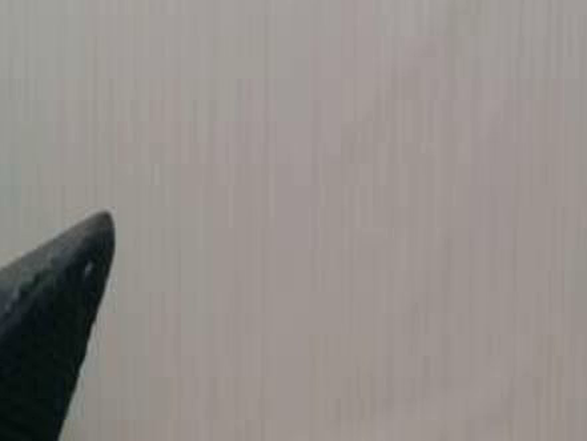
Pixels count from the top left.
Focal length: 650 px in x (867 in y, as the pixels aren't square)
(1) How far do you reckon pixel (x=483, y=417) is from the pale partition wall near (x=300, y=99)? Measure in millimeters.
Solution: approximately 556 millimeters
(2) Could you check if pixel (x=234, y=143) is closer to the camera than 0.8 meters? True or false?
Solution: false
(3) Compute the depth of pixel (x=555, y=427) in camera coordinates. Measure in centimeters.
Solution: approximately 116.7 centimeters
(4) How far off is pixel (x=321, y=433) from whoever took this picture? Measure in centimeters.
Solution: approximately 122.8 centimeters
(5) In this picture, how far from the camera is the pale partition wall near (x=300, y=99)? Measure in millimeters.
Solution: approximately 1172 millimeters
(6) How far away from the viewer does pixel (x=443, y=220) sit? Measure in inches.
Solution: approximately 45.6 inches
